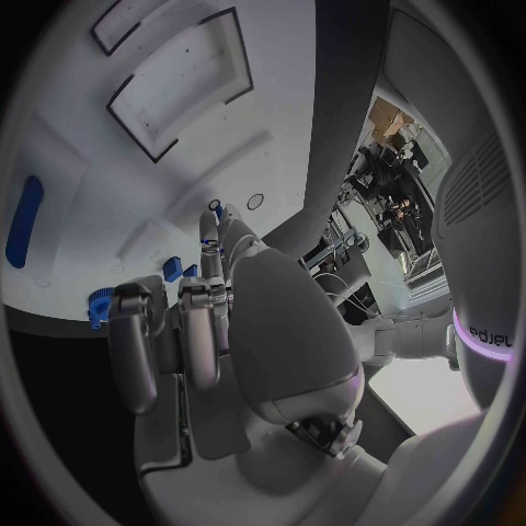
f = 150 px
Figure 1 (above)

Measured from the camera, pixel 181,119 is 0.063 m away.
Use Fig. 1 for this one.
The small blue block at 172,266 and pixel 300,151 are 0.178 m apart.
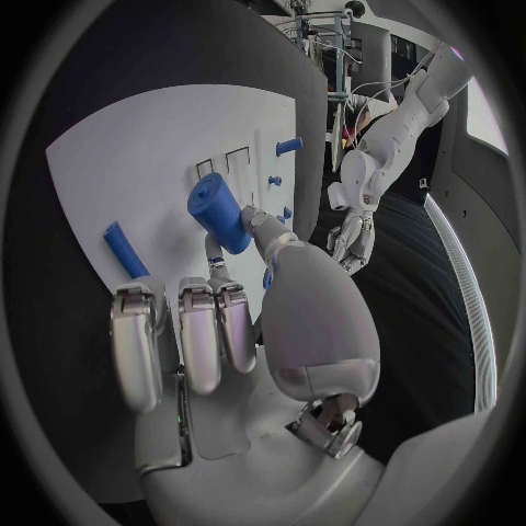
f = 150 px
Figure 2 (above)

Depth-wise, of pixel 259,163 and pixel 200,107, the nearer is pixel 200,107.
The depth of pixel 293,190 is 0.356 m.
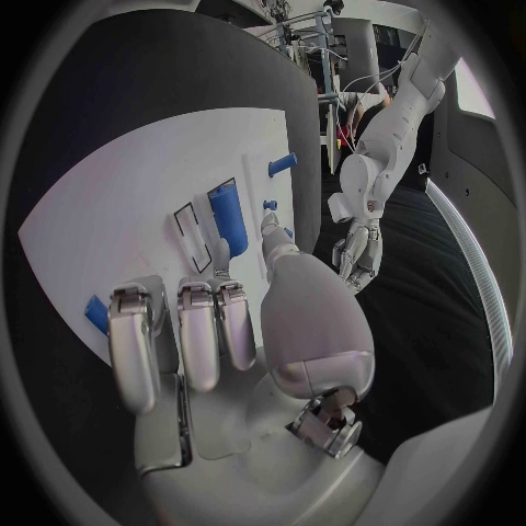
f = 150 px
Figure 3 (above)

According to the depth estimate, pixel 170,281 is 0.124 m from the camera.
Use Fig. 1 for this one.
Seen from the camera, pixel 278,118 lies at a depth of 0.097 m.
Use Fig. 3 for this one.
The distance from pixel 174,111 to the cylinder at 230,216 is 0.101 m.
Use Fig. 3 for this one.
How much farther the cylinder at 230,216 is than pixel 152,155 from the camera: 0.048 m.
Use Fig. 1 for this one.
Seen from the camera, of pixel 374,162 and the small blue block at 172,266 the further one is pixel 374,162.
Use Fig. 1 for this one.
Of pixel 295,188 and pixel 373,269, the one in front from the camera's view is pixel 295,188.
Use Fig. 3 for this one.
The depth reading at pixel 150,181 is 0.094 m.
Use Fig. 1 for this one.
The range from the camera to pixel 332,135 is 0.146 m.
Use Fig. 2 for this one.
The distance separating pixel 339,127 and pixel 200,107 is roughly 1.568 m.
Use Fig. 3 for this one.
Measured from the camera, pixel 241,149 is 0.170 m away.
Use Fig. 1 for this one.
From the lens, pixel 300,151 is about 0.142 m away.
